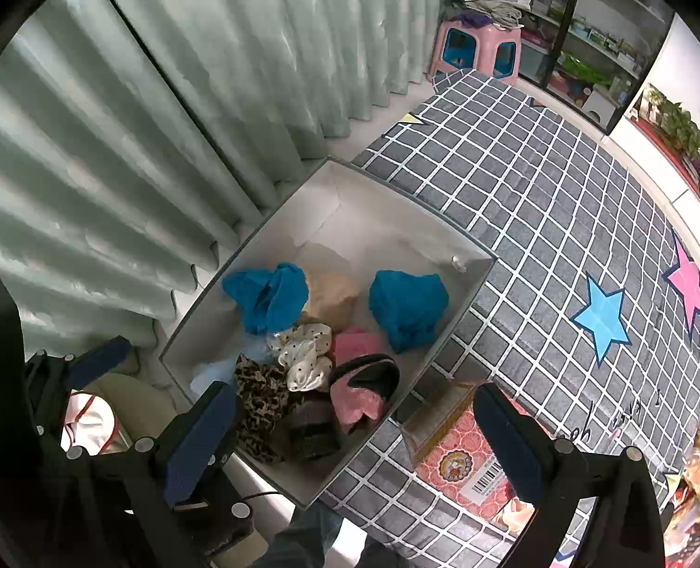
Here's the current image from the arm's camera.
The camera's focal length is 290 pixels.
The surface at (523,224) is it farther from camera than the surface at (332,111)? no
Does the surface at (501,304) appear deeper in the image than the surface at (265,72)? no
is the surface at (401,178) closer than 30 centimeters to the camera no
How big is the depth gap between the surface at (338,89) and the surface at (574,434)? approx. 62.8 centimeters
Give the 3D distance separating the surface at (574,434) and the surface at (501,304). approx. 21.2 centimeters
